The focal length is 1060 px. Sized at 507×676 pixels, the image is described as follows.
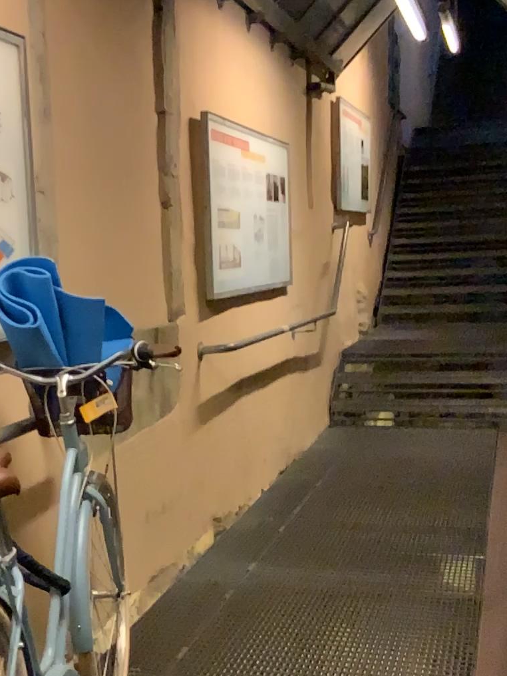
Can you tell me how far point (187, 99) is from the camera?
4.85m

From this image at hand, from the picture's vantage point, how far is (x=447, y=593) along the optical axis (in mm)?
3936

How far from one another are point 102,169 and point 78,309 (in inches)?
55.8

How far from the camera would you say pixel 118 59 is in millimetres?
4371

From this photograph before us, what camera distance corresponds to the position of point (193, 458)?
4.75 metres

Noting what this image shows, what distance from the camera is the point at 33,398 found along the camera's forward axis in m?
2.66

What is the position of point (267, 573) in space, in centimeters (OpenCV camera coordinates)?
(6, 93, 416)

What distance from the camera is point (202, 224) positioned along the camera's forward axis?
196 inches

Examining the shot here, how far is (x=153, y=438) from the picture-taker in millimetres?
4408

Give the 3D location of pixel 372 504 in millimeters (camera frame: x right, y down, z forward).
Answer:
(552, 773, 4939)

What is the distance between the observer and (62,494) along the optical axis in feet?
8.64

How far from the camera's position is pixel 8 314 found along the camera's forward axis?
2737 millimetres

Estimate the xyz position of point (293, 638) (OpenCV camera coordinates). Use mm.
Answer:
(133, 1014, 3544)
